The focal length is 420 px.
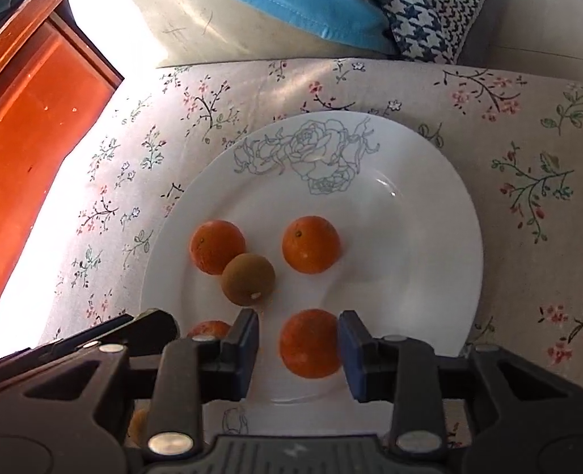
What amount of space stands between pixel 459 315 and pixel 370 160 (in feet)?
0.335

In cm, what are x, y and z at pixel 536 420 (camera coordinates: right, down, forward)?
(4.1, 3.1, 5.7)

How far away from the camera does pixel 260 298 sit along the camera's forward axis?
0.220 meters

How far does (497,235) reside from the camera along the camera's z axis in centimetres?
19.0

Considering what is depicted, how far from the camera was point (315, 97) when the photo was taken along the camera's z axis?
28.1cm

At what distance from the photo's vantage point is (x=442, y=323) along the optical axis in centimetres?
17.4

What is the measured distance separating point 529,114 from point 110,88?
44.4 cm

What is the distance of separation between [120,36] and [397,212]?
356 mm

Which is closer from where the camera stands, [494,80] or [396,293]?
[396,293]

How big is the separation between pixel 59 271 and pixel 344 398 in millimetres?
295

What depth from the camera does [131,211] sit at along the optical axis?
0.331 m

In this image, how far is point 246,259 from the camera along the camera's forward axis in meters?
0.219

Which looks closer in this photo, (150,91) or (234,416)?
(234,416)

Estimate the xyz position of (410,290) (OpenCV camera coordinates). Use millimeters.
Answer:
(56, 25, 194)

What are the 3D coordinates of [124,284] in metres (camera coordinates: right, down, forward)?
(-0.124, 0.036, 0.295)

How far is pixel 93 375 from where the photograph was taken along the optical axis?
8.0 cm

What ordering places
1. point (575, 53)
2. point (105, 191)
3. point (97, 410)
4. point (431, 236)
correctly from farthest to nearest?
point (575, 53) → point (105, 191) → point (431, 236) → point (97, 410)

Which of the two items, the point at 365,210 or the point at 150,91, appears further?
the point at 150,91

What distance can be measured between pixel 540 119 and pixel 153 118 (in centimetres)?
32.5

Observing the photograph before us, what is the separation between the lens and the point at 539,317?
0.165 metres

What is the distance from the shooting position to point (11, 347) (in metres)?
0.336

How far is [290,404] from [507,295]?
0.115m

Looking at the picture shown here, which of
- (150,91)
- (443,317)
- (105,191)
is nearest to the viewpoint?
(443,317)
